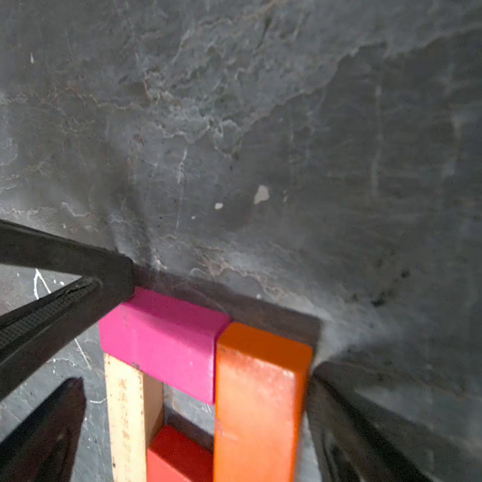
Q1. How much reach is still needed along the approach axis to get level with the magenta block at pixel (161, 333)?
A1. About 0.7 inches.

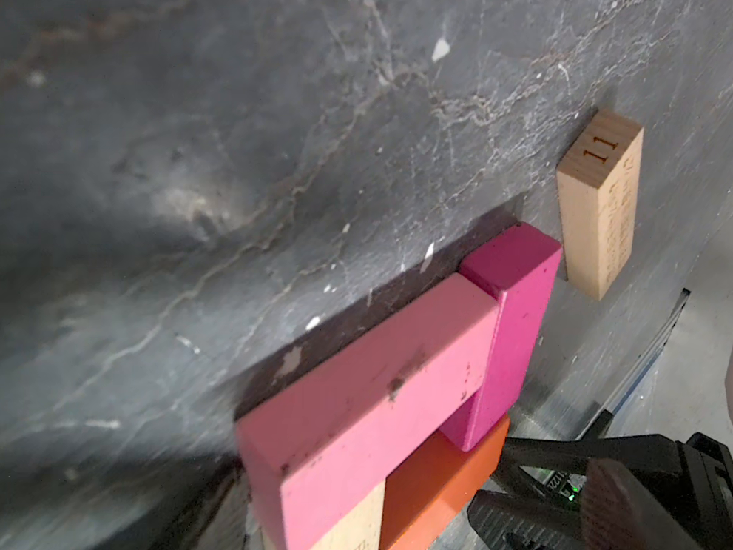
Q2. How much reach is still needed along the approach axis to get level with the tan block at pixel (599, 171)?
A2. About 2.7 inches.

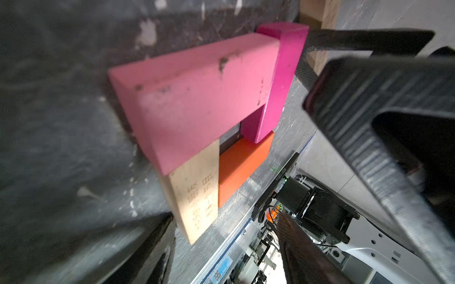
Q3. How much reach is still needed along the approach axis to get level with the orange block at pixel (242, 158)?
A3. About 0.8 inches.

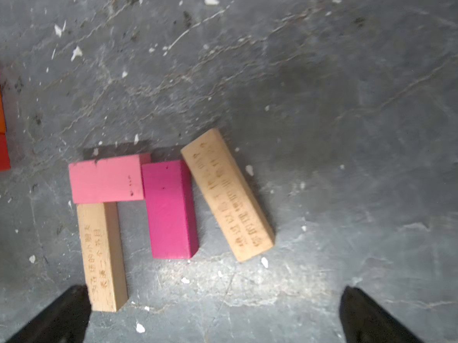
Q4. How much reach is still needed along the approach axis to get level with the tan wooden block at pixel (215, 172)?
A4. About 2.9 inches.

